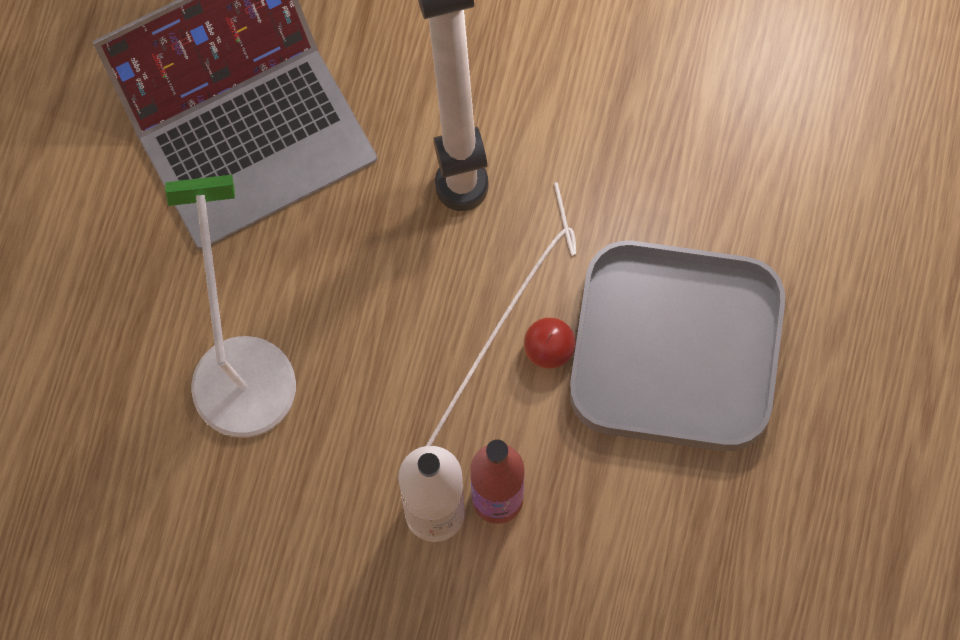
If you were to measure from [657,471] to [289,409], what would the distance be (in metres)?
0.554

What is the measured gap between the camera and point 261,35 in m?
3.664

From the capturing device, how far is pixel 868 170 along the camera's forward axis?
366.9cm

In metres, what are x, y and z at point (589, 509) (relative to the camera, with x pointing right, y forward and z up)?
(0.161, 3.519, -0.279)

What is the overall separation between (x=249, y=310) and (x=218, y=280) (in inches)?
2.68

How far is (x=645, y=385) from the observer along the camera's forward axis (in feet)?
11.713

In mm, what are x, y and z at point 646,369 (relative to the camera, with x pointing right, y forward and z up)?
(249, 3577, -74)

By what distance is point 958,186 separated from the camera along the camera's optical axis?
12.008ft

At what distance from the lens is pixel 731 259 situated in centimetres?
358.8

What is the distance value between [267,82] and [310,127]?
101mm

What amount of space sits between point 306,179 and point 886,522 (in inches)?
39.94

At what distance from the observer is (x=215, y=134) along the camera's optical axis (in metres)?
3.682

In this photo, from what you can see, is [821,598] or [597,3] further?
[597,3]

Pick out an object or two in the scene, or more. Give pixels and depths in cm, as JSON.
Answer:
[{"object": "bottle", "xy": [497, 482], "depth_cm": 331.2}]

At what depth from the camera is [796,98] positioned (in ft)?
12.153

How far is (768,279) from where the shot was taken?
3606 millimetres
